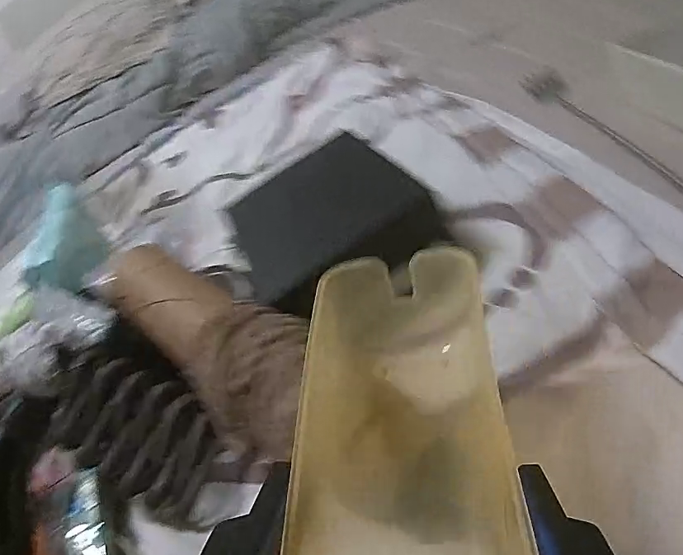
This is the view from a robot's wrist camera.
camera to the point at x=603, y=33 distance pls
A rough figure will do. Use a full sentence.
=> From the lens, the point at x=603, y=33 is about 15 inches away.
nearer the camera? the point at x=140, y=23 or the point at x=510, y=104
Use a full sentence.
=> Weighing the point at x=140, y=23 against the point at x=510, y=104 for camera distance, the nearer is the point at x=510, y=104.
Which of the two, the point at x=142, y=415 or the point at x=596, y=127, is further from the camera? Use a full sentence.
=> Out of the point at x=142, y=415 and the point at x=596, y=127, the one further from the camera is the point at x=596, y=127.
Is the point at x=228, y=425 less than 20 inches out from the lens?
=> Yes.
